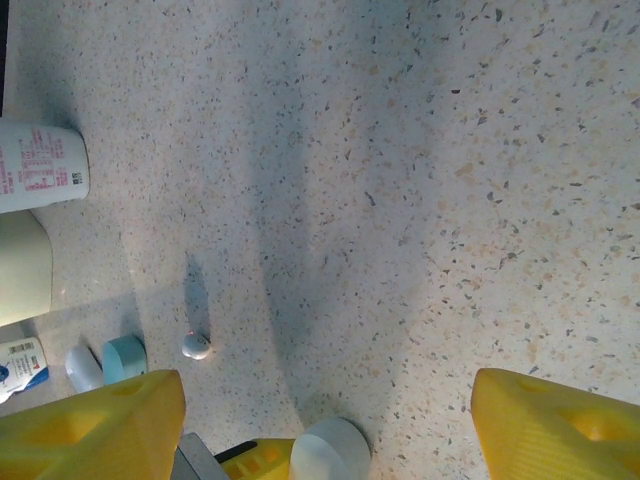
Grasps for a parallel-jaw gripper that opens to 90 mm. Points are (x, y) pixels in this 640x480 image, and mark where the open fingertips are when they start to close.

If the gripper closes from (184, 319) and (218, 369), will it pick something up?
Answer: Yes

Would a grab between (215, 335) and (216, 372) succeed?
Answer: No

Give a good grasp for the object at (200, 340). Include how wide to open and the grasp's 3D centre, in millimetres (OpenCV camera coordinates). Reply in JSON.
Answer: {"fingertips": [[197, 362], [204, 325]], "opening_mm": 35, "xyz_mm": [-89, 74, 287]}

